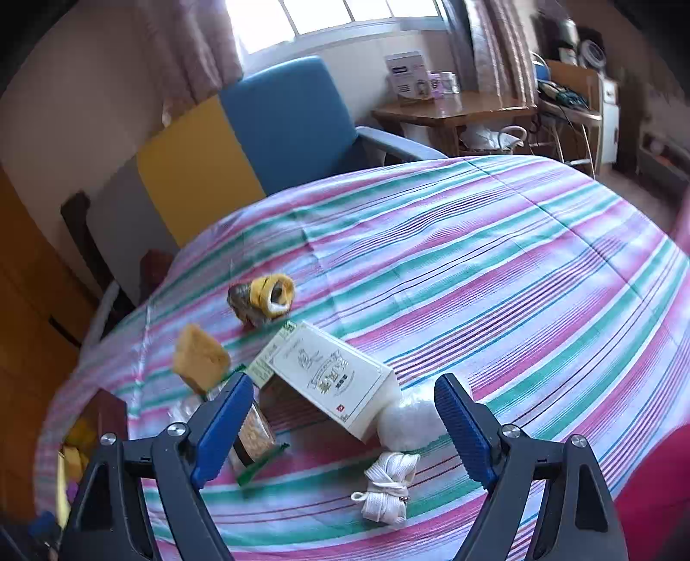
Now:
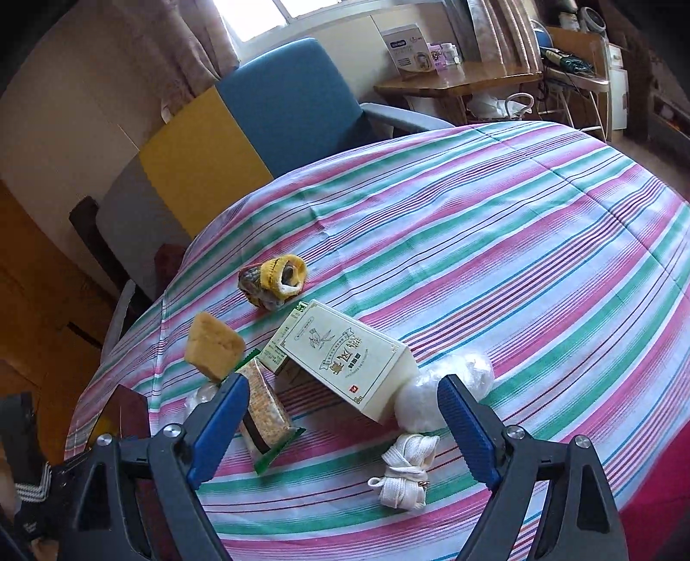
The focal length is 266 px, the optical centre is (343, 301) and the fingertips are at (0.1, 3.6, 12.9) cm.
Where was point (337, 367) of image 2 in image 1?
[324, 387]
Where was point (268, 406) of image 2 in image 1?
[253, 420]
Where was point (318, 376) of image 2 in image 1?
[305, 394]
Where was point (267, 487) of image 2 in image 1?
[249, 500]
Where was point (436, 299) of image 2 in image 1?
[420, 326]
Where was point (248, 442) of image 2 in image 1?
[231, 455]
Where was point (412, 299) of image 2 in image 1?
[397, 325]
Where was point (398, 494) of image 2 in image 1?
[380, 508]
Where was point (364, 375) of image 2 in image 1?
[351, 395]
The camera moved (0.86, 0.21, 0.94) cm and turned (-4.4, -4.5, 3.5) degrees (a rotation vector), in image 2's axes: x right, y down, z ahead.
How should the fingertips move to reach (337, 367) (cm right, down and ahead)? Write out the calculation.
Same point in image 1: (324, 387)
Lens distortion: too large to triangulate
Depth: about 17.4 cm
Right of the camera = (x - centre x) * depth / focal length = (337 - 343) * 17.4 / 266 = -0.4 cm
Down from the camera = (y - centre y) * depth / focal length = (367 - 301) * 17.4 / 266 = 4.3 cm
Offset = (right, down, depth) - fingertips = (-0.4, 4.3, 17.4) - (0.1, 3.6, 12.9) = (-0.5, 0.7, 4.5) cm
Is that point where the fingertips would close? no
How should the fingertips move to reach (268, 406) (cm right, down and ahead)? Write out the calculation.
Same point in image 1: (253, 420)
Lens distortion: too large to triangulate
Depth: about 20.9 cm
Right of the camera: about -6.4 cm
Down from the camera: about 9.0 cm
Offset = (right, down, depth) - fingertips = (-6.4, 9.0, 20.9) - (0.1, 3.6, 12.9) = (-6.5, 5.4, 8.0) cm
Is that point where the fingertips would close? no
